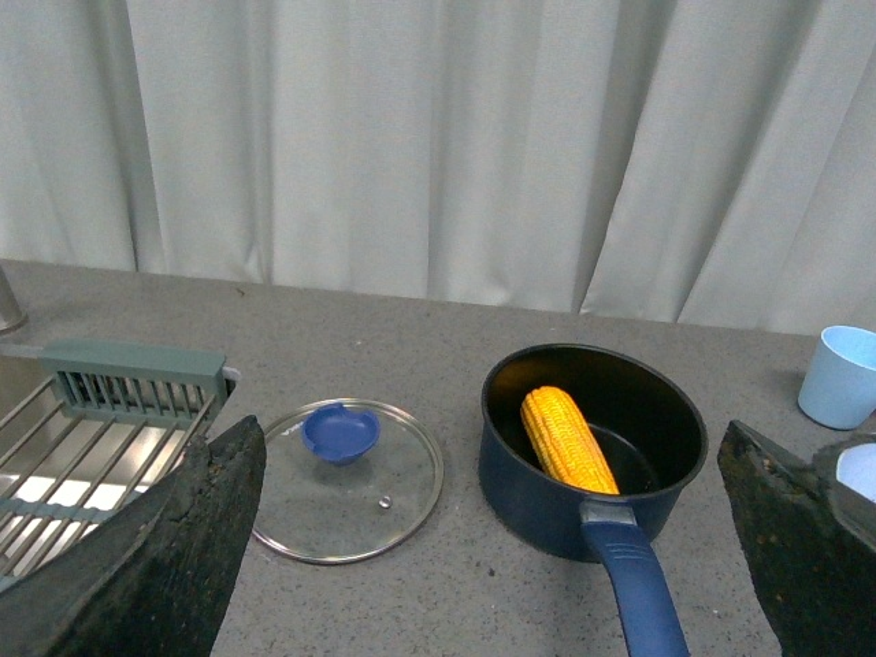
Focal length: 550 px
**Question:** Is the corn on the left or right of the gripper as seen in the photo?
A) left
B) right
**Answer:** B

**Question:** Is the pot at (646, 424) at a distance of less than 0.2m from the tips of the gripper fingers?
A) Yes
B) No
**Answer:** B

**Question:** The corn relative to the end effector axis, up/down, as seen from the wrist camera?
A) 0.215m up
B) 0.215m down
**Answer:** B

**Question:** Would the hand remain short of the corn following a 0.34m forward move along its axis?
A) Yes
B) No
**Answer:** B

